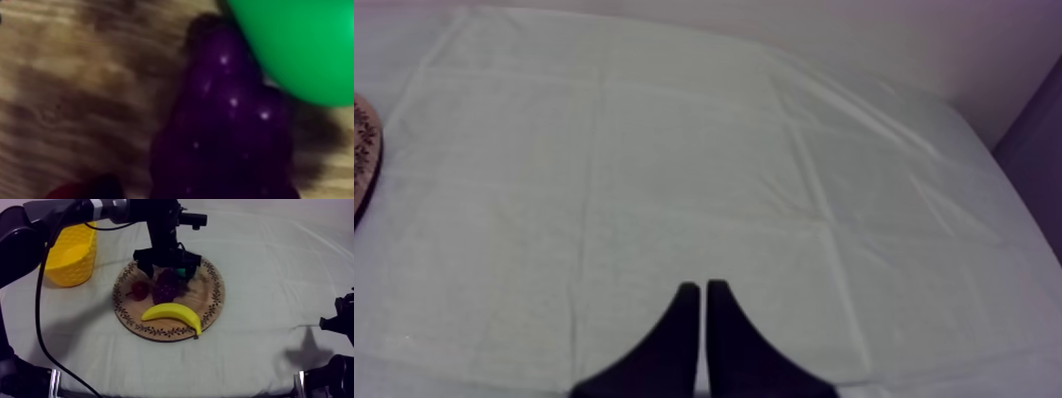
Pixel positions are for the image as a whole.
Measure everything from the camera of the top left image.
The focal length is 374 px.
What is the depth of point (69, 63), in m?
0.17
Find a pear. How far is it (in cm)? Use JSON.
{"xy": [322, 7], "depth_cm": 11.0}
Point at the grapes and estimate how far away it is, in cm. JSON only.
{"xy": [222, 167], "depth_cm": 13.5}
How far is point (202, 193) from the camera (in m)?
0.14
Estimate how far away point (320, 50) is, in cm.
11.6
